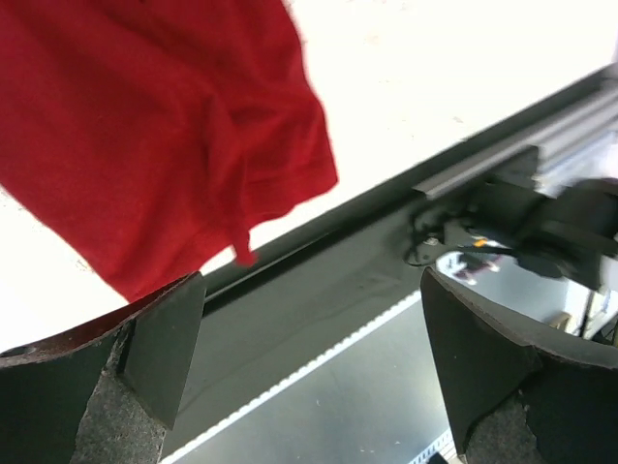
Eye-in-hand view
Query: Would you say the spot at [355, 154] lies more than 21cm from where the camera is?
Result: Yes.
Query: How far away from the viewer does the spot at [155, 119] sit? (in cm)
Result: 21.2cm.
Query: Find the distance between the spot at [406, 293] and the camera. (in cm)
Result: 41.2cm.
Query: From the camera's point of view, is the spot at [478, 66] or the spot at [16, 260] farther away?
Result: The spot at [478, 66].
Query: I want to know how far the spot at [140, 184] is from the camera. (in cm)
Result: 22.0cm.
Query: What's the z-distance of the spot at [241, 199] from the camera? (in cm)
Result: 25.3cm.
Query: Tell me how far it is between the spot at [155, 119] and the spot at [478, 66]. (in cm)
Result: 28.5cm.
